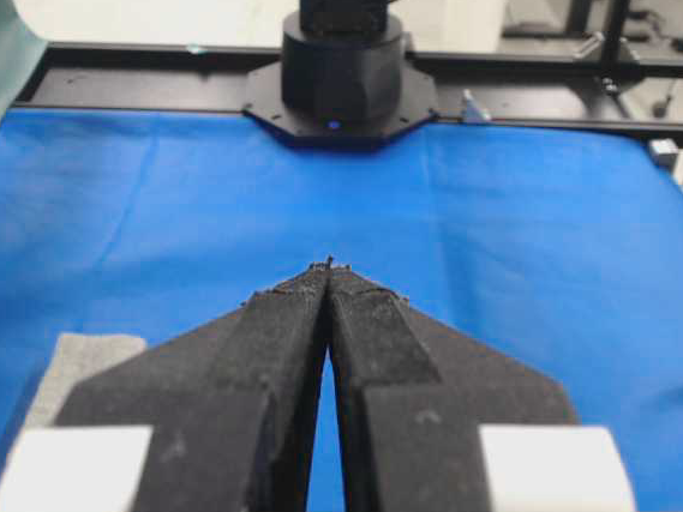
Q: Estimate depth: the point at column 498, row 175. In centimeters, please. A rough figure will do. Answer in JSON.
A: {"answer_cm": 71}
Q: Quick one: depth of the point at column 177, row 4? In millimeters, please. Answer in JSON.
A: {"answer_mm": 2512}
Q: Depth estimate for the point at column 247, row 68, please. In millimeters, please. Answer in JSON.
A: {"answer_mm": 887}
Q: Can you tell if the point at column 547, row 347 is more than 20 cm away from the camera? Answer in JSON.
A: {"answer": false}
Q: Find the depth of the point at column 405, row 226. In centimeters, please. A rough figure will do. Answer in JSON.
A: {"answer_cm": 64}
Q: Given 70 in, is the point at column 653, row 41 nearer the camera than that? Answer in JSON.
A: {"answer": false}
